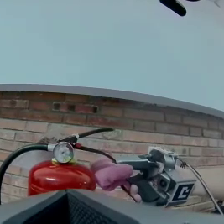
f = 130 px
viewer distance to the cloth at (109, 174) = 0.243 m
extra depth of the point at (170, 105) over the point at (66, 44) = 0.159 m
the extinguisher at (59, 177) or the point at (152, 195) in front = the extinguisher at (59, 177)
the point at (172, 200)/the point at (156, 130) farther from lens = the point at (156, 130)
the point at (20, 66) distance to camera = 0.449 m
distance camera to the point at (72, 129) = 0.591 m
